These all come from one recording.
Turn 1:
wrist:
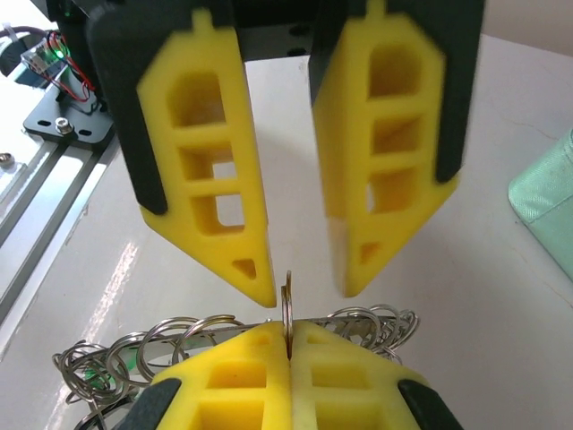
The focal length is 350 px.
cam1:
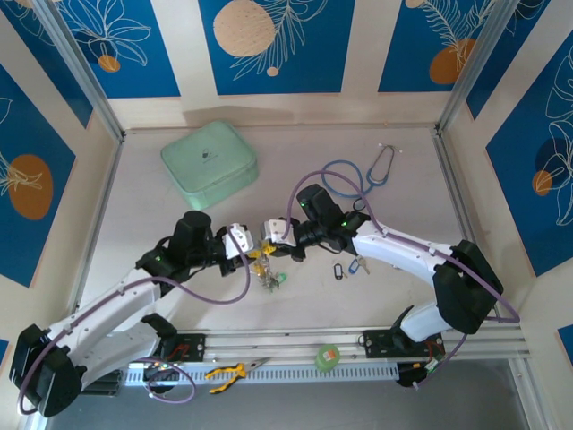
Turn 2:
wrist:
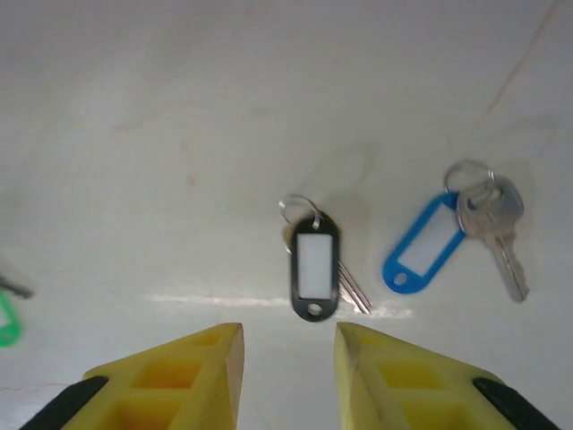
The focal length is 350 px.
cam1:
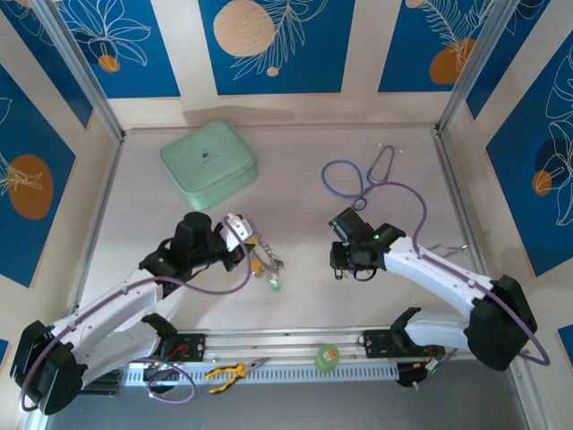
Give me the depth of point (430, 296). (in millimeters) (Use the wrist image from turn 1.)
278
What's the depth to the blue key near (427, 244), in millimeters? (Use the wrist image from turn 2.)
146
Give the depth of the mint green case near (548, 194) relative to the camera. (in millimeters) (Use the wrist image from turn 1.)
302
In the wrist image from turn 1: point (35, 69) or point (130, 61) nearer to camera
point (130, 61)
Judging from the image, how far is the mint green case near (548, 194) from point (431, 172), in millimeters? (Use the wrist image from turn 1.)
301
